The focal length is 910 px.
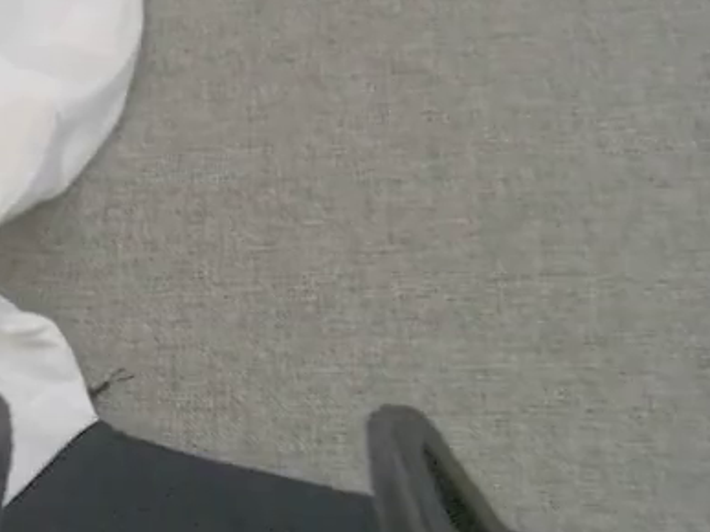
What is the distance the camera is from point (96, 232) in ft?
0.711

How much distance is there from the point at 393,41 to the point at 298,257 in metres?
0.071

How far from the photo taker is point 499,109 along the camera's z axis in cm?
23.6

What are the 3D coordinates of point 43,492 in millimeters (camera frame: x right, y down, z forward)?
(-64, 47, 179)

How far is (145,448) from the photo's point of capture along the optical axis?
0.187m

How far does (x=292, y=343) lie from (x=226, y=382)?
0.056 feet

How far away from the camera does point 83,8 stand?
250mm

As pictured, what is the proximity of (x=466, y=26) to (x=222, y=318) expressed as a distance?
0.342 feet

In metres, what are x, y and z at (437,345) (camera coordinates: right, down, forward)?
(0.017, 0.018, 0.203)

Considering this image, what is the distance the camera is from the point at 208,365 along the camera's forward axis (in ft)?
0.652

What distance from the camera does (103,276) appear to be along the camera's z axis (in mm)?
210

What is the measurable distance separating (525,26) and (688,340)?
93 millimetres

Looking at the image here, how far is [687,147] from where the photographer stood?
23.0cm

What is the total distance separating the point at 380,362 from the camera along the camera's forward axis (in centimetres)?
20.0

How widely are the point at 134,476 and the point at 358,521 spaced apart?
1.85 inches

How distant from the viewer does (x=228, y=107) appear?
23.7 cm

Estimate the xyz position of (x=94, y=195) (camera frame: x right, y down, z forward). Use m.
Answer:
(-0.065, -0.018, 0.223)

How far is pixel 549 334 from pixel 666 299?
0.085ft
